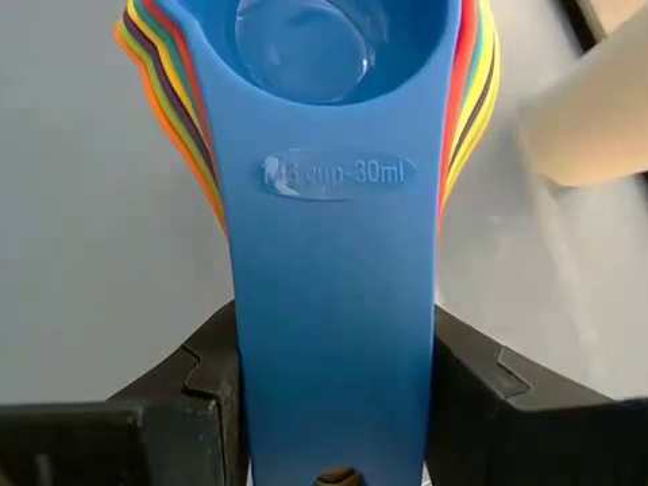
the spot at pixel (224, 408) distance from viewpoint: 2.4 inches
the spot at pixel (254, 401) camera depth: 3.1 inches
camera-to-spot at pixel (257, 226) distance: 2.8 inches
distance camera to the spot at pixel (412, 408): 3.2 inches
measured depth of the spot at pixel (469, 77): 3.0 inches
